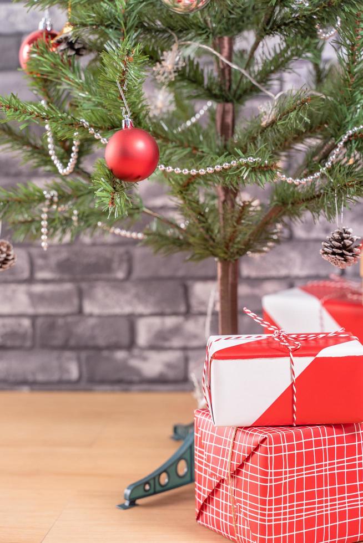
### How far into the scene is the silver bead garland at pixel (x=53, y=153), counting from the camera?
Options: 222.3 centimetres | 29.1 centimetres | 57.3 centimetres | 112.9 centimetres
112.9 centimetres

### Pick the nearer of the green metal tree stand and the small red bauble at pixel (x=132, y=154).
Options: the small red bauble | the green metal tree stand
the small red bauble

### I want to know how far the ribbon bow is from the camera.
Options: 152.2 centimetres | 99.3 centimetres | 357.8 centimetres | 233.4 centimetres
99.3 centimetres

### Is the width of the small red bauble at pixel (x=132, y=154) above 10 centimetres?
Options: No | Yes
No

